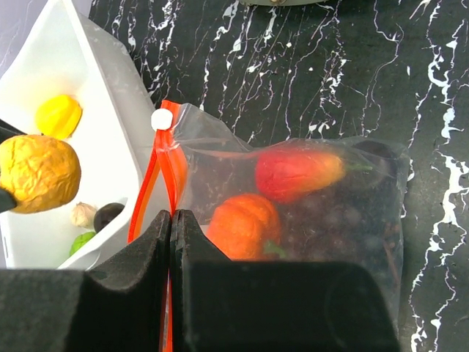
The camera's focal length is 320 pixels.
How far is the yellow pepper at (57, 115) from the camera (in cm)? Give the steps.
Actual size: about 8.3 cm
Edges: (39, 107), (76, 125)
Apparent size = sqrt((76 - 39)^2 + (125 - 107)^2) = 41 px
Depth = focal length * actual size / apparent size = 320 * 8.3 / 41 = 64.8 cm
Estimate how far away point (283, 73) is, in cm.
40.6
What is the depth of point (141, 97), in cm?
50.1
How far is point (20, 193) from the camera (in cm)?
20.4
